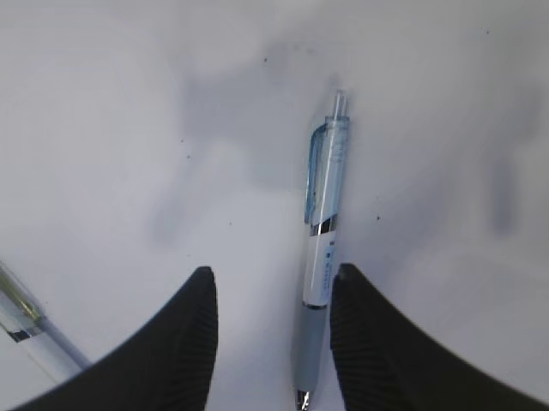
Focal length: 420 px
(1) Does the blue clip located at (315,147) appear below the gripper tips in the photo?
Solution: No.
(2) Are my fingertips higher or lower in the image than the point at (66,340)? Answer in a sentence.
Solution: The fingertips are higher in the image.
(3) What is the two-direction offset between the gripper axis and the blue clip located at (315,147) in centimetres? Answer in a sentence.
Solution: The alignment correction needed for the blue clip located at (315,147) in the gripper frame is 2.1 cm to the right and 1.3 cm up.
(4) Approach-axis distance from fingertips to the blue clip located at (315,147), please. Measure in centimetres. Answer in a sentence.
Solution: The forward offset of the blue clip located at (315,147) from the gripper's fingertips along the tool axis is 7.7 cm.
